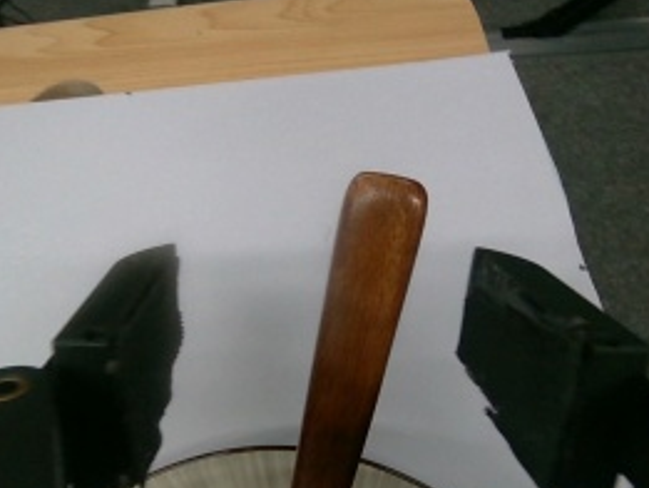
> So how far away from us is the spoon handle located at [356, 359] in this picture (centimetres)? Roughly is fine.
9
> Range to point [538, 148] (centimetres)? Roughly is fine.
26
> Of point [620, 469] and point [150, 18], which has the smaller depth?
point [620, 469]
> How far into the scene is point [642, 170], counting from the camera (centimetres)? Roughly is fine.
106
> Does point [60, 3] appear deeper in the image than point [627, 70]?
Yes.
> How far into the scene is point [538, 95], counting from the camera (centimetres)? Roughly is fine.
116
